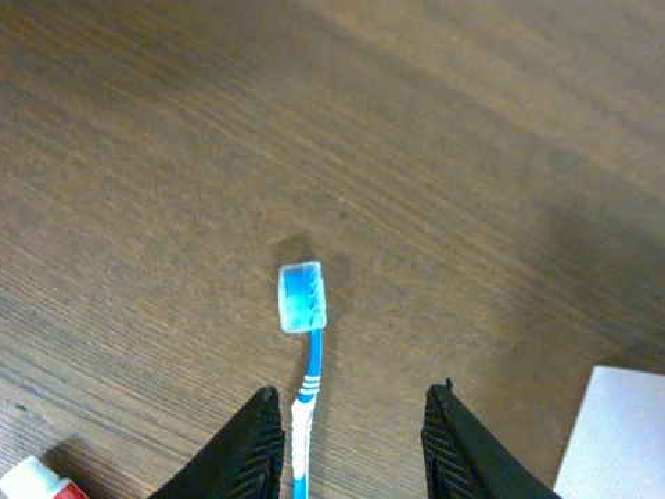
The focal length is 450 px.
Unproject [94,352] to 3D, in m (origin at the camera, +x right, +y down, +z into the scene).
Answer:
(-0.125, 0.055, 0.243)

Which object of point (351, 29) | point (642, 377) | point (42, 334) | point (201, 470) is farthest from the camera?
point (351, 29)

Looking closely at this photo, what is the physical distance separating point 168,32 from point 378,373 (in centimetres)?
23.8

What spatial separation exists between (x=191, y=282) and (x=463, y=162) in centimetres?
17.6

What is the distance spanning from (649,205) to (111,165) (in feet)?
1.088

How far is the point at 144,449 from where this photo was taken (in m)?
0.237

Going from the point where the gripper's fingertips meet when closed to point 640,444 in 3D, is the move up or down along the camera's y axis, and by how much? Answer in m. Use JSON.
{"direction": "down", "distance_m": 0.058}

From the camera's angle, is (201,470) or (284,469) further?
(284,469)

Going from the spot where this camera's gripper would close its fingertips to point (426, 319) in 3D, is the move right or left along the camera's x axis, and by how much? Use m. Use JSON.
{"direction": "right", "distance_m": 0.050}

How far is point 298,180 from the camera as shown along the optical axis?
266 millimetres

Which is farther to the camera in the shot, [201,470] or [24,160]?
[24,160]

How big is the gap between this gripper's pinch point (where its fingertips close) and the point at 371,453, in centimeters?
16.9

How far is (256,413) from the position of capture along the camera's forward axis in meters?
0.081

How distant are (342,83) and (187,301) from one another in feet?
0.522

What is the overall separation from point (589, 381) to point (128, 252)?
10.85 inches

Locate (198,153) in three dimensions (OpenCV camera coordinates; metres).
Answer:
(-0.077, -0.056, 0.265)

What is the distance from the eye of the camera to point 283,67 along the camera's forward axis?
0.278m

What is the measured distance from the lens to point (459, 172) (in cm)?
27.4

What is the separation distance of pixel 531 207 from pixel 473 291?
66 millimetres

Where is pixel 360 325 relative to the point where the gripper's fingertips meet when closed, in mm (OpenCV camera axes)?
(12, 9, 160)

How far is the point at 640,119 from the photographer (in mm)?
289

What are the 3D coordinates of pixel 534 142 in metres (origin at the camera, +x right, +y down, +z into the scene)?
(0.129, -0.069, 0.281)

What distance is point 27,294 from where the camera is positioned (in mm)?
246

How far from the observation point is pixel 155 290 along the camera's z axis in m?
0.251

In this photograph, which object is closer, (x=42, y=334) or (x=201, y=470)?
(x=201, y=470)

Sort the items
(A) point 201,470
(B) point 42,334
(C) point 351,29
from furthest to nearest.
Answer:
(C) point 351,29
(B) point 42,334
(A) point 201,470

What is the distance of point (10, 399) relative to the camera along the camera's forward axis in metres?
0.237
